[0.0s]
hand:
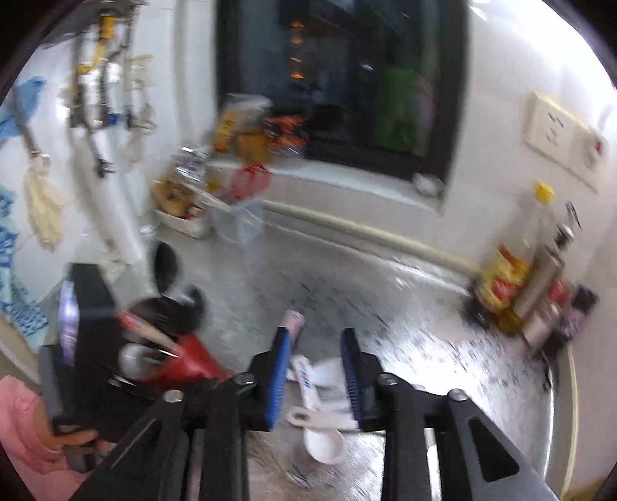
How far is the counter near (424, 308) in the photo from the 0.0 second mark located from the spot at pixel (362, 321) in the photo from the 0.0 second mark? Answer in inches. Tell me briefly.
About 4.4 inches.
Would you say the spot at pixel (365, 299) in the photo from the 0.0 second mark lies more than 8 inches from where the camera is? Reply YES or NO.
YES
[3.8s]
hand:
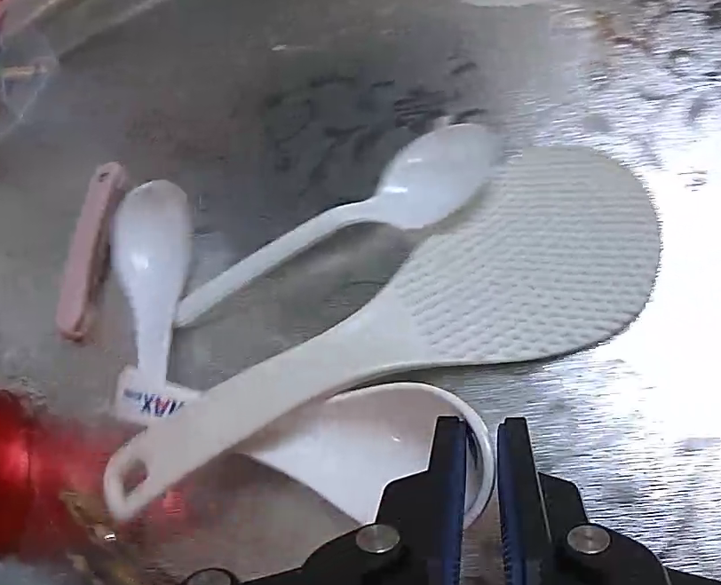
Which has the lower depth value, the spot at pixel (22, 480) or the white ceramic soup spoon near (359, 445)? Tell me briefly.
Should be the white ceramic soup spoon near (359, 445).
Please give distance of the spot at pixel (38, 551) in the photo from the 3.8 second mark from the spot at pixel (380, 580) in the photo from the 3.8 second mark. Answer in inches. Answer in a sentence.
That's roughly 8.1 inches.
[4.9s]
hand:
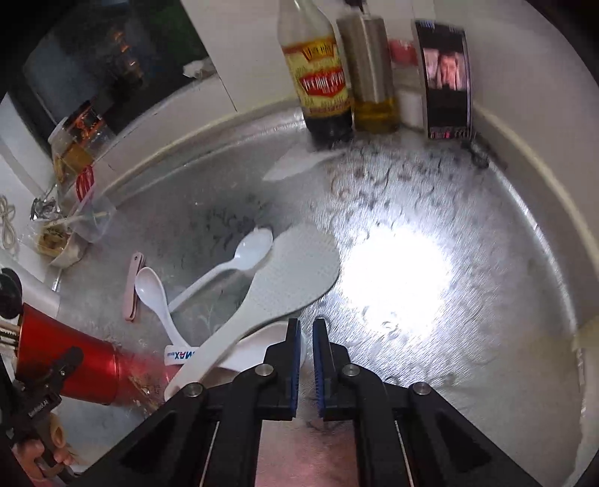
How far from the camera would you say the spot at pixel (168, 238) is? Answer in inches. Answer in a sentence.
The depth is 10.3 inches.
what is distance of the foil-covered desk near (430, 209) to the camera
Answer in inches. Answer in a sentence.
The camera is 7.3 inches from the foil-covered desk near (430, 209).
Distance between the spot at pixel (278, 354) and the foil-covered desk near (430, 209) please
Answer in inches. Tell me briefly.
~7.1 inches
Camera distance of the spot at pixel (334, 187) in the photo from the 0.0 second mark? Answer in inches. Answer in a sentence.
It's roughly 16.3 inches from the lens.
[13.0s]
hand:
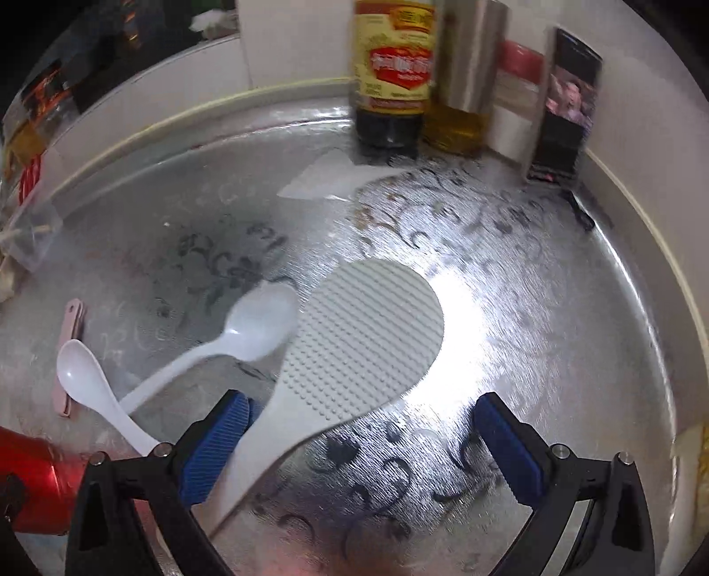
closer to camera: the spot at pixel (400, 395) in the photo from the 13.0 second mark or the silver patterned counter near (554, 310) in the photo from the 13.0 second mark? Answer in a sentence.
It's the spot at pixel (400, 395) in the photo from the 13.0 second mark.
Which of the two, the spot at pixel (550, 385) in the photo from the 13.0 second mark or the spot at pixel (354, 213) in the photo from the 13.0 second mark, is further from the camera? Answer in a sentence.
It would be the spot at pixel (354, 213) in the photo from the 13.0 second mark.
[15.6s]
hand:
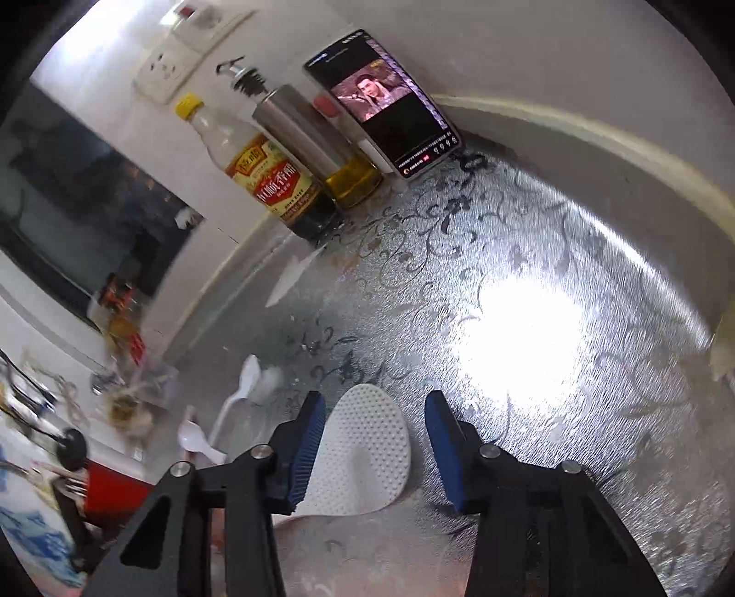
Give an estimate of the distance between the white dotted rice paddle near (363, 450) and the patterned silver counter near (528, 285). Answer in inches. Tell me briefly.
About 4.8 inches apart.
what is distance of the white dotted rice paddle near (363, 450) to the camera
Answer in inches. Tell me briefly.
5.5 inches or so.
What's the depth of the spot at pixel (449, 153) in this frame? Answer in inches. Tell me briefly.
Approximately 9.3 inches.
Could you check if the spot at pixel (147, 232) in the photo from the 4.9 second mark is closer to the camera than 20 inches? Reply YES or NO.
YES
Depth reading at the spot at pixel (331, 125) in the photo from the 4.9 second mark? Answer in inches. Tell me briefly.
Close to 10.1 inches.
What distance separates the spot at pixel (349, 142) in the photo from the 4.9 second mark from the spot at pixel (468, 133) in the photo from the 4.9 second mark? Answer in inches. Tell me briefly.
roughly 6.7 inches
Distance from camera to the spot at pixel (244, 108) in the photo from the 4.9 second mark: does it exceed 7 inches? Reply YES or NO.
YES
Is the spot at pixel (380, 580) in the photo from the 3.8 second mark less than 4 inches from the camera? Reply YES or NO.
YES
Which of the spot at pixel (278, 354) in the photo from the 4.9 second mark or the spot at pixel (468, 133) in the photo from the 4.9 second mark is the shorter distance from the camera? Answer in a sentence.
The closer one is the spot at pixel (278, 354) in the photo from the 4.9 second mark.
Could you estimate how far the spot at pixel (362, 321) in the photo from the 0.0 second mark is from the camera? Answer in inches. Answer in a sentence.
It's 13.2 inches away.
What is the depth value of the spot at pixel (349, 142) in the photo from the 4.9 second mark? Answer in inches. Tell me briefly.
10.3 inches.
